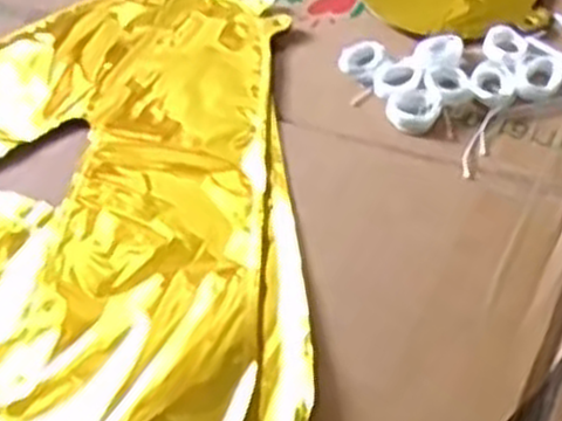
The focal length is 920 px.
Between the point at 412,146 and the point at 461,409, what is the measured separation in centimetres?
15.3

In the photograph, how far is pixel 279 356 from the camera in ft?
1.29

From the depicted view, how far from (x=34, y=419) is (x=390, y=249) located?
166mm

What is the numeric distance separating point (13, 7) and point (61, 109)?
0.434 feet

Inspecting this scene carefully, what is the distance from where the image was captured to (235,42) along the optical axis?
55.2cm

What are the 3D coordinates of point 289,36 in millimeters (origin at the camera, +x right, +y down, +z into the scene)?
(6, -105, 556)

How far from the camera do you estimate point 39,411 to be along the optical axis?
403 mm

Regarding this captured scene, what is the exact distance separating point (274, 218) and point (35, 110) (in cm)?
17.3

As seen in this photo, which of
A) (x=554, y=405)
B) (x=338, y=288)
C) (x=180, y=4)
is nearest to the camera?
(x=554, y=405)

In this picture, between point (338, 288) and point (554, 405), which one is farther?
point (338, 288)

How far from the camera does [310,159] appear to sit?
480 millimetres

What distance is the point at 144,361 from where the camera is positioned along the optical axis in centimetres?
41.2

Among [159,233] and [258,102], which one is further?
[258,102]

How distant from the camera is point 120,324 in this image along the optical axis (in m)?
0.43

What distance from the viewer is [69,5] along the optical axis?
2.042 ft

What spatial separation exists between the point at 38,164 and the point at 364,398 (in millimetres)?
236

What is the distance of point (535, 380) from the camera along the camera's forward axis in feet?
1.22

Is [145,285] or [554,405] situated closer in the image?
[554,405]

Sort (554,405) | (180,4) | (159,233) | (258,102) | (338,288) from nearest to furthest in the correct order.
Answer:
1. (554,405)
2. (338,288)
3. (159,233)
4. (258,102)
5. (180,4)

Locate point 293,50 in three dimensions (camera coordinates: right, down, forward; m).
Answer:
(0.008, -0.095, 0.548)

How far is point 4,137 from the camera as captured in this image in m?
0.54

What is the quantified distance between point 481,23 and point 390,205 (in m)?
0.15

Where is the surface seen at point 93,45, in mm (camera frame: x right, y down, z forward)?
(-113, -102, 584)
